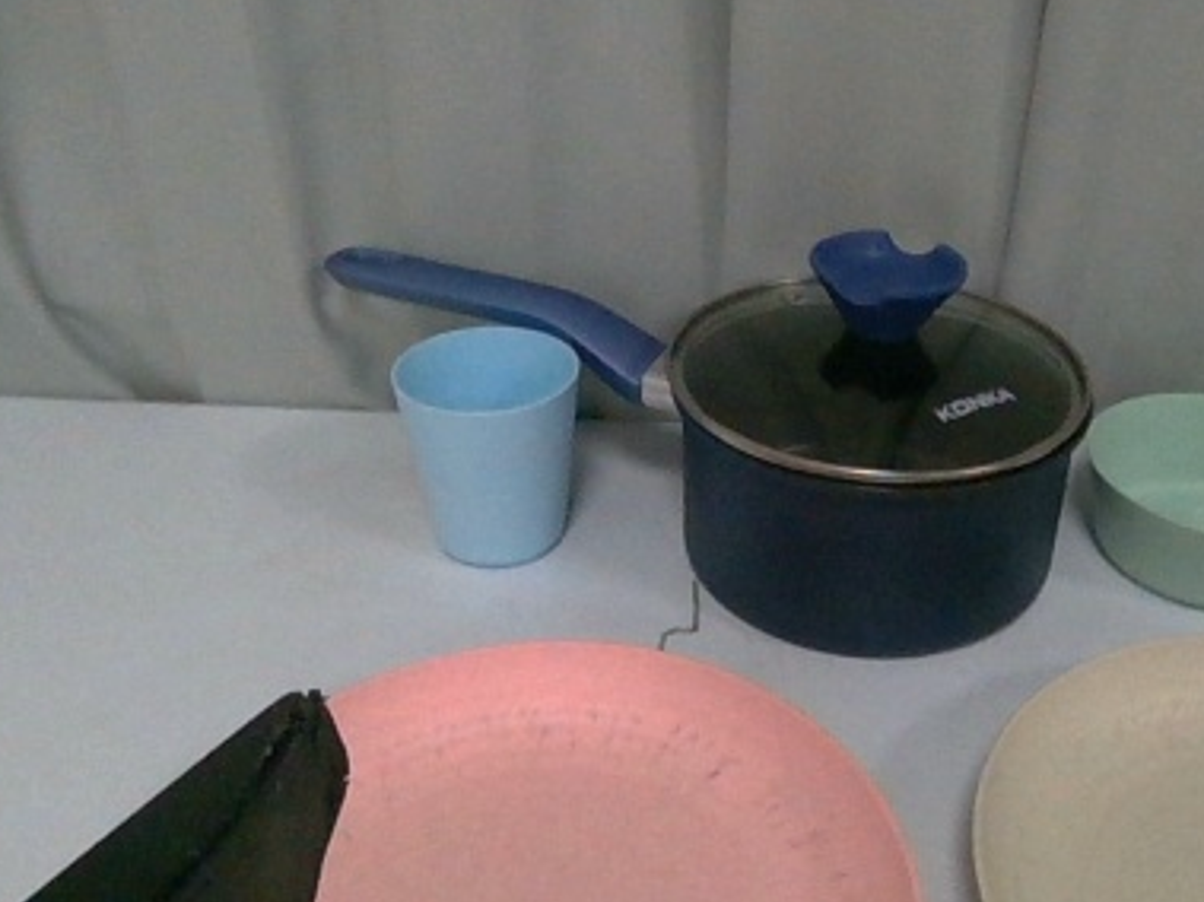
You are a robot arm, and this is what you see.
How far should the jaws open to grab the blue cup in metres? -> 0.065 meters.
